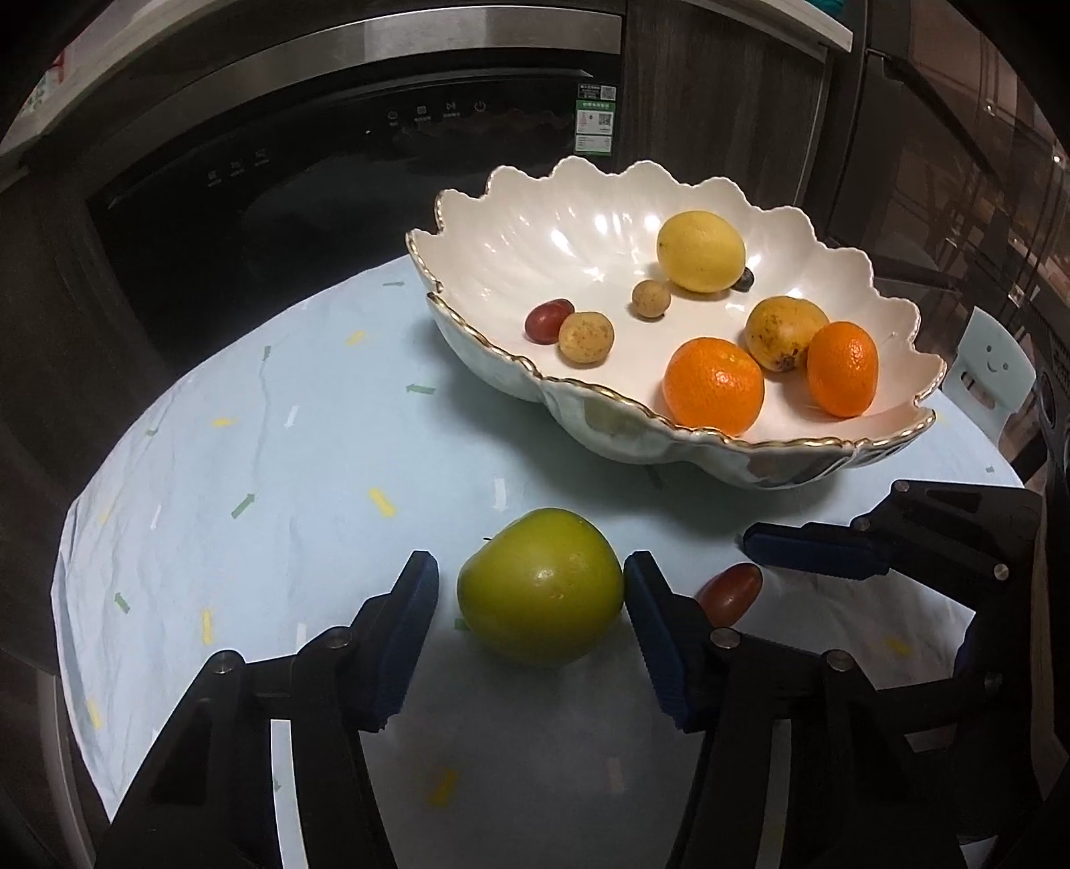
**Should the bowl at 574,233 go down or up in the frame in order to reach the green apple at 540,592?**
down

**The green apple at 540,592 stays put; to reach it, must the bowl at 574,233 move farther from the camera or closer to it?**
closer

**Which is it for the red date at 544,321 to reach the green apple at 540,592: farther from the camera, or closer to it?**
closer

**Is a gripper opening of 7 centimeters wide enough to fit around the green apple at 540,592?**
yep

